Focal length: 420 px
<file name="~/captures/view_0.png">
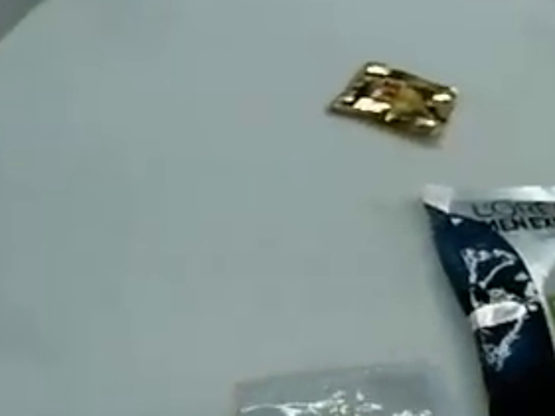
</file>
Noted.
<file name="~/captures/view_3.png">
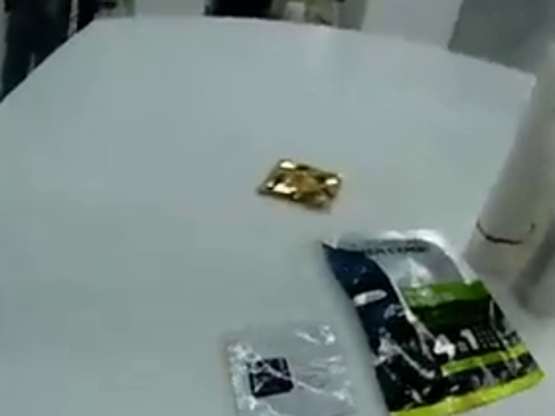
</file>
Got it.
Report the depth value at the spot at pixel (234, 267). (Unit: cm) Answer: 28.0
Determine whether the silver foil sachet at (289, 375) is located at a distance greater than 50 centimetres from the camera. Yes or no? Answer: No.
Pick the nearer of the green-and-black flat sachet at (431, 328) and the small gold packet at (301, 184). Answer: green-and-black flat sachet
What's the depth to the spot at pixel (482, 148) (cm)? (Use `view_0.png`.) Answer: 20.4
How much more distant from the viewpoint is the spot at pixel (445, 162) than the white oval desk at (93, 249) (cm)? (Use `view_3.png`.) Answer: 18.2
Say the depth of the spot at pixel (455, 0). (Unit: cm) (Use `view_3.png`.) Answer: 249.1
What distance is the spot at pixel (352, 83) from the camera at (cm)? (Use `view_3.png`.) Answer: 65.1
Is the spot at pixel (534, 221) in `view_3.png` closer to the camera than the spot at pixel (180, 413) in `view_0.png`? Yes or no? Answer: No.
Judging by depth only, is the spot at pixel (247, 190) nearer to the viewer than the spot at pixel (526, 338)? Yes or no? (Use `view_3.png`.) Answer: No.
